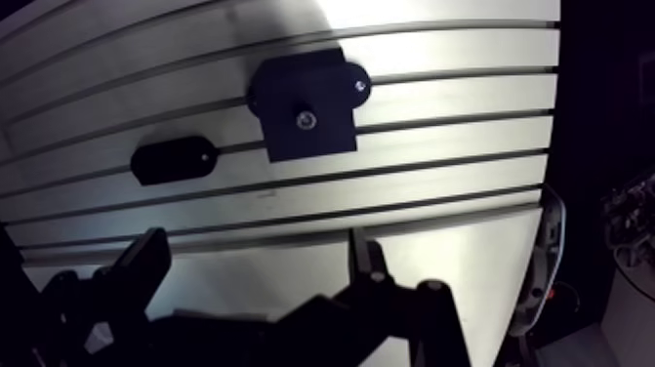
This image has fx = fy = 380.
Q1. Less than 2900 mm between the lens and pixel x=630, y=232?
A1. yes

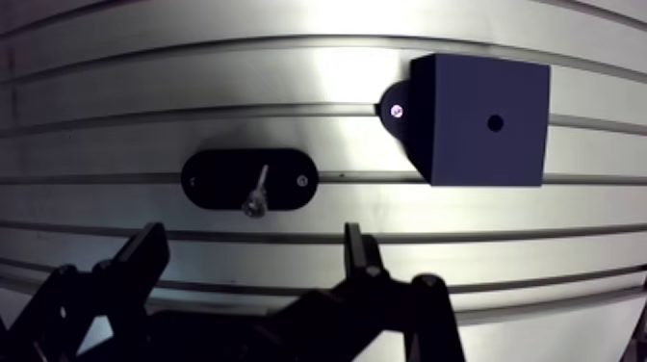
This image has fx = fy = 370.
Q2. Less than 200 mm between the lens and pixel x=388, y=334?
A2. no

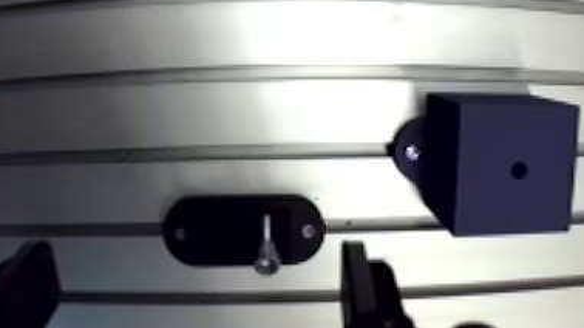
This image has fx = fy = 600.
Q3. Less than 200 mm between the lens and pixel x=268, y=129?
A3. no

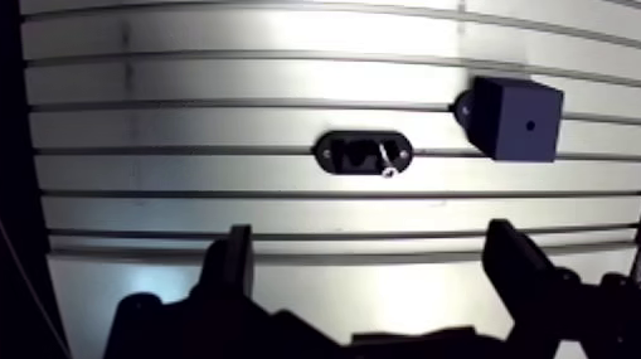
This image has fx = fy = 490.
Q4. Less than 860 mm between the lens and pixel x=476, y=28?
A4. yes

